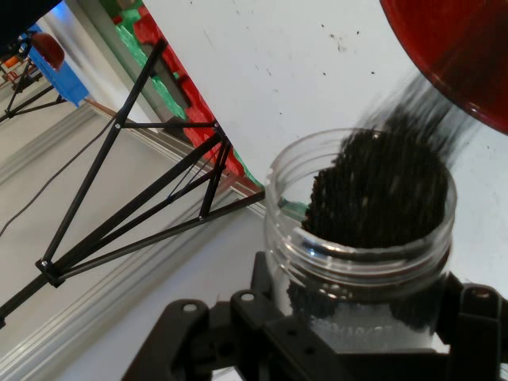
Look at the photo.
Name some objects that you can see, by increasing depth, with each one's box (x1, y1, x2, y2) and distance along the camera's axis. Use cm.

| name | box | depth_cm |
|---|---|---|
| black metal tripod | [0, 40, 264, 327] | 85.6 |
| green plastic bag | [116, 10, 187, 120] | 108.7 |
| black metal tripod | [0, 45, 67, 123] | 275.2 |

